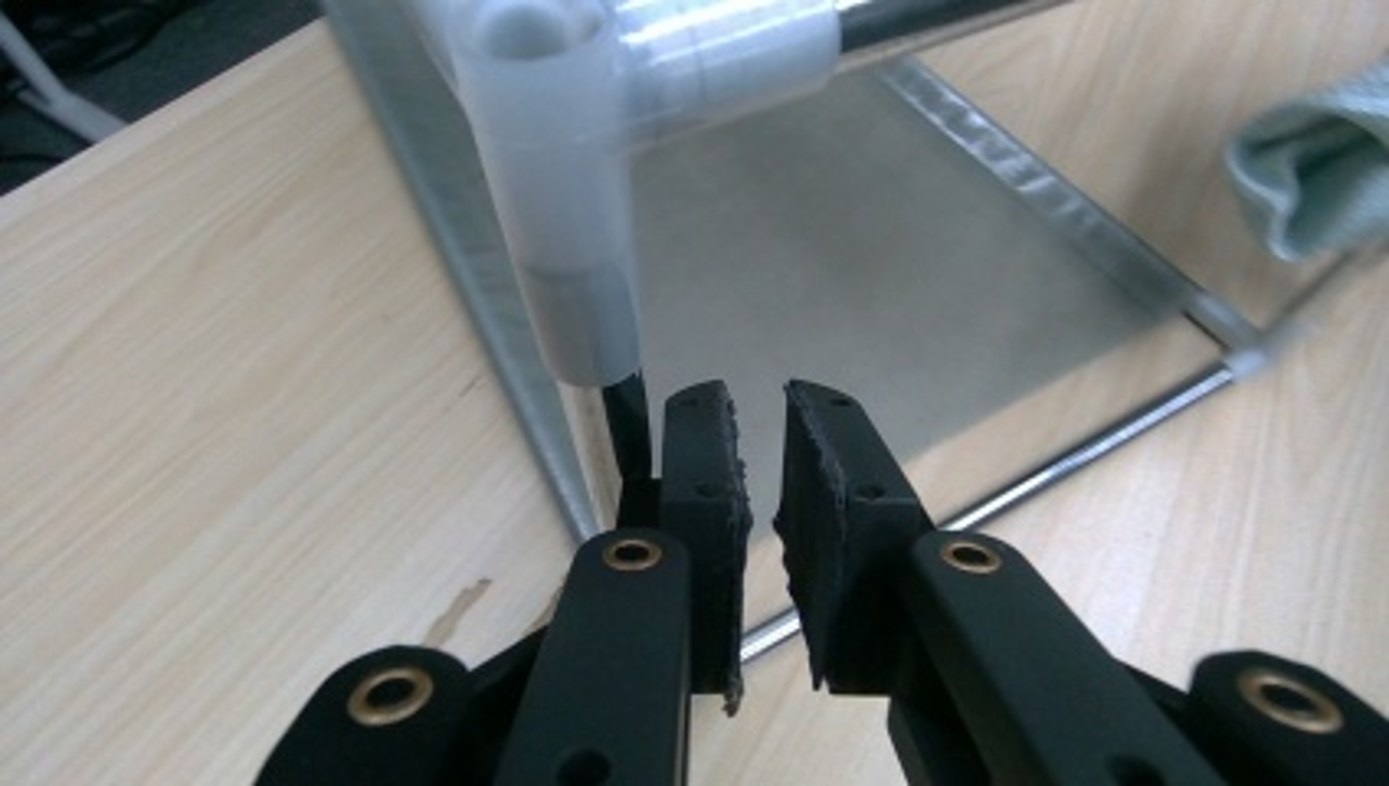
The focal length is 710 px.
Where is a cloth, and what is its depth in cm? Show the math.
Pixel: (1308, 155)
Edges: (1301, 100), (1363, 244)
Apparent size = √((1363 − 1301)² + (244 − 100)²) = 157 px
Real size ≈ 4.9 cm
Distance from the camera = focal length × real size ÷ apparent size = 710 × 4.9 ÷ 157 = 22.2 cm
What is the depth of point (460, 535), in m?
0.24
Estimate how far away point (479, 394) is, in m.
0.27
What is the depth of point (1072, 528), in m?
0.24
